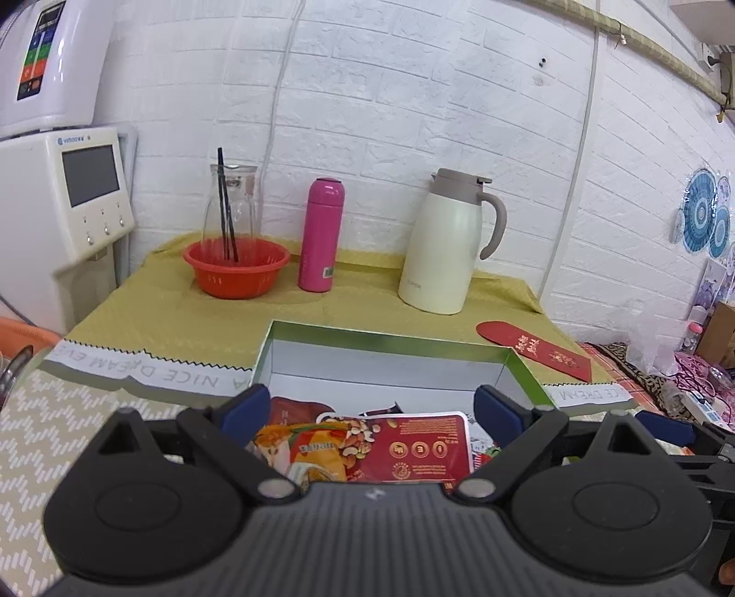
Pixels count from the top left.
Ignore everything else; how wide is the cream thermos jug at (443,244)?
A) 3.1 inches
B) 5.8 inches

B)

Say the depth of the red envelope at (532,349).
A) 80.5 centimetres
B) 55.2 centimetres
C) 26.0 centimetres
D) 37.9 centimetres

B)

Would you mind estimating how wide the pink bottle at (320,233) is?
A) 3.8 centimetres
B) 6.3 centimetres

B)

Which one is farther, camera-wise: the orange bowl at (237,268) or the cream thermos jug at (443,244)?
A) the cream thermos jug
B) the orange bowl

A)

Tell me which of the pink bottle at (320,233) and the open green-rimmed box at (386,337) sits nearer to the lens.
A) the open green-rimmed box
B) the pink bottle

A)

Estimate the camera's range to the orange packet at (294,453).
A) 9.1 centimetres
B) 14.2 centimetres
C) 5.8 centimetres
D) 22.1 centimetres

D)

